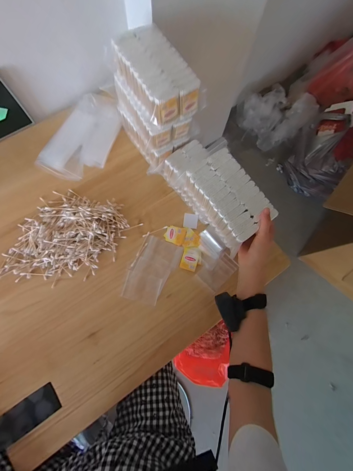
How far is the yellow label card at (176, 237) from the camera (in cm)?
59.6
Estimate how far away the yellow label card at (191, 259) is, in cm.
57.5
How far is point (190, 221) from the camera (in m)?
0.610
